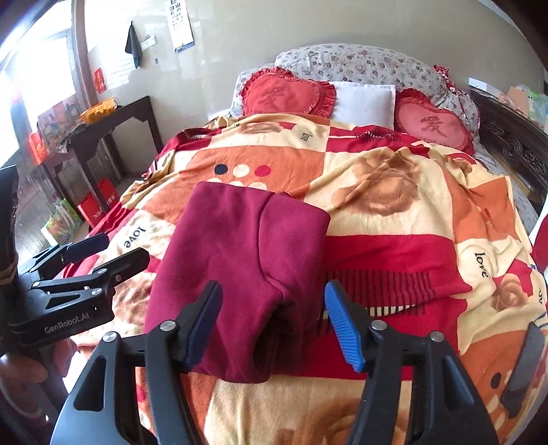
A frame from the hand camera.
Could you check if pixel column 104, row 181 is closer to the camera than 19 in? No.
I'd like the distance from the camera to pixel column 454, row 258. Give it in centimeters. Roughly 24.6 cm.
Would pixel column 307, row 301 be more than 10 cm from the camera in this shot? Yes.
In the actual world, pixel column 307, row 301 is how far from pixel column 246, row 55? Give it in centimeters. Roughly 143.5 cm.
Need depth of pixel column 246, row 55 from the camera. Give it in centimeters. I'd say 99.2 cm.
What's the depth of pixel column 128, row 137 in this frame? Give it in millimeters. It's 1617 mm away.
